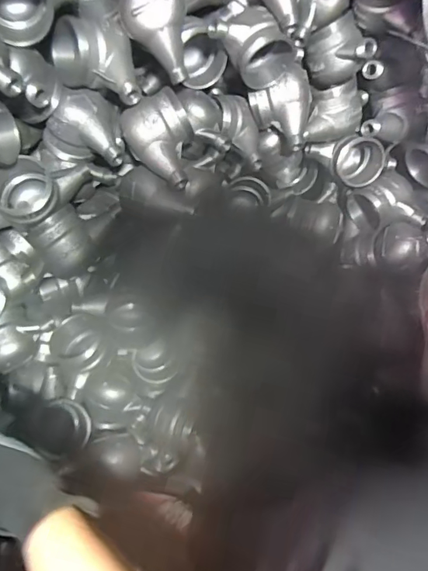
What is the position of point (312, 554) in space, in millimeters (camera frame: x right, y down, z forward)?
(46, 129, 225)

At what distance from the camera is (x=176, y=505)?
1.854 feet

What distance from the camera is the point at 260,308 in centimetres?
76.3

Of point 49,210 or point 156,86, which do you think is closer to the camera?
point 49,210

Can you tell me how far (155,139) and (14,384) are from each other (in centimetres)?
40.6

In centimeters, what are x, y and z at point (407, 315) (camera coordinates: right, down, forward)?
(29.4, 4.8, 74.9)

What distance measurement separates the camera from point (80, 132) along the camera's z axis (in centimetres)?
59.3

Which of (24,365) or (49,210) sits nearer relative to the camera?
(49,210)

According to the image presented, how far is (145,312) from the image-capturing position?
73.3cm

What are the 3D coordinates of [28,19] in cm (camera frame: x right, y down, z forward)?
(-22.3, -31.6, 54.7)

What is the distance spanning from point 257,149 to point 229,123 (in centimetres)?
7.3

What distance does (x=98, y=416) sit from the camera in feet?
2.31

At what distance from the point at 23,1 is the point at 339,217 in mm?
567

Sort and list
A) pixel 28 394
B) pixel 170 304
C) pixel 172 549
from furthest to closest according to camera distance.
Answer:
pixel 170 304 > pixel 28 394 > pixel 172 549

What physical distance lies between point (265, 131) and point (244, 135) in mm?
48

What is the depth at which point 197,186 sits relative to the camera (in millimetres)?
681

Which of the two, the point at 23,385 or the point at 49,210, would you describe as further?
the point at 23,385

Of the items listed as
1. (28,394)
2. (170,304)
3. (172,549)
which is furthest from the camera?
(170,304)

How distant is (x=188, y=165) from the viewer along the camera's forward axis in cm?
70.3

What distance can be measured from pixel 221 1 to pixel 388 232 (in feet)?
1.41

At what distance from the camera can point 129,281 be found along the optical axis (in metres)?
0.74

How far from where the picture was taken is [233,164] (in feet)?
2.61

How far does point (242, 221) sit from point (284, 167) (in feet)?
0.36
